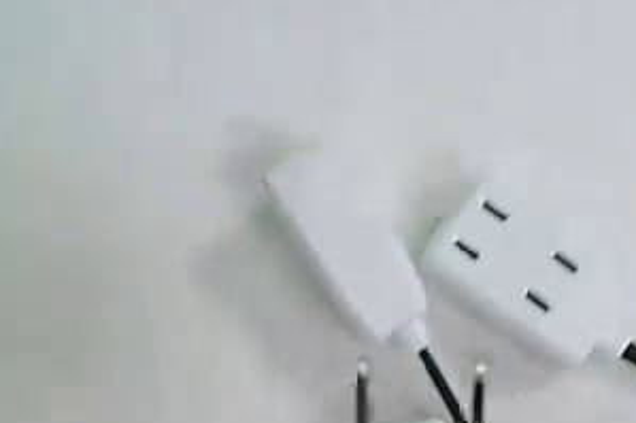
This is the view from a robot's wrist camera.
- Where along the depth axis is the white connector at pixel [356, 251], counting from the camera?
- Its depth is about 23.7 centimeters.
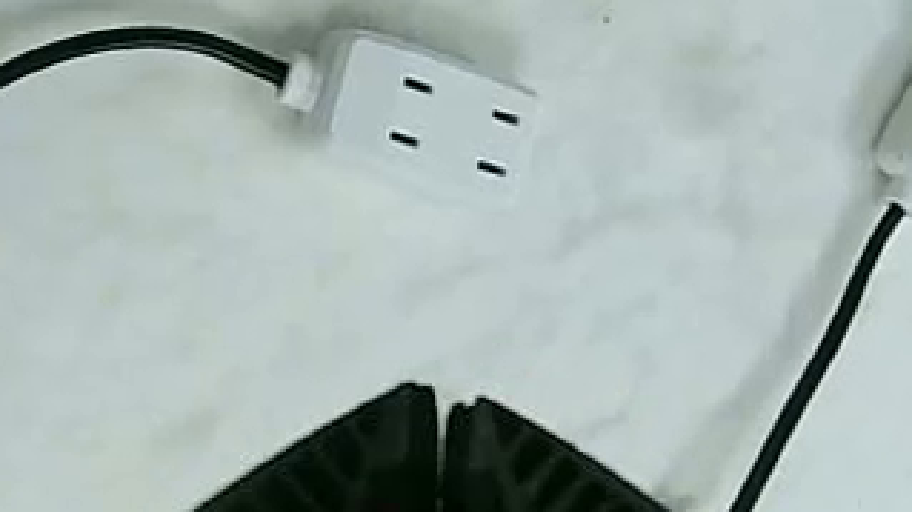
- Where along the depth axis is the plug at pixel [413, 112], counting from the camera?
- Its depth is about 26.9 centimeters.
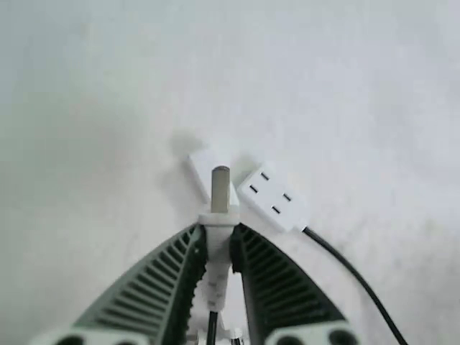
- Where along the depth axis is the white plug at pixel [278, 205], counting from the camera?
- Its depth is about 23.5 centimeters.
